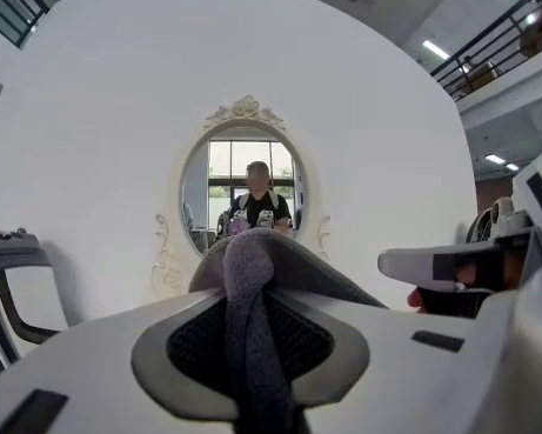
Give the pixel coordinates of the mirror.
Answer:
(247, 186)

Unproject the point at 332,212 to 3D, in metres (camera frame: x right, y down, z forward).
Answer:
(0.230, -0.016, 0.663)

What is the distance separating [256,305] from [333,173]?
2.148ft

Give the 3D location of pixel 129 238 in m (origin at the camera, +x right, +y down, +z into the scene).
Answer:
(-0.497, 0.086, 0.515)

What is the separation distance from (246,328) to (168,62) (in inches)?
36.02

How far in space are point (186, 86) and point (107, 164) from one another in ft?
1.426

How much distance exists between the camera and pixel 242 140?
0.627 metres

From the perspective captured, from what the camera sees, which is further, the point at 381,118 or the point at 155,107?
the point at 381,118

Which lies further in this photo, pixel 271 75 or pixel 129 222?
pixel 271 75

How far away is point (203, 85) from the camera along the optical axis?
21.32 inches

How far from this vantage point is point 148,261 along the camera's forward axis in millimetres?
531

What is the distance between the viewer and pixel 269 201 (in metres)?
0.658

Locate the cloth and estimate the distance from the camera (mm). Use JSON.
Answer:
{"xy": [254, 341], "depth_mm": 98}

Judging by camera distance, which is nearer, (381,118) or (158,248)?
(158,248)

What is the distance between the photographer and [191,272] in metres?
0.555

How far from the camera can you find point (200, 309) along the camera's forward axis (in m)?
0.072

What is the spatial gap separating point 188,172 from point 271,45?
0.686 m

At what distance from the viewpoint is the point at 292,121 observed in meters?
0.615

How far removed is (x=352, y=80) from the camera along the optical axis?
0.686 meters
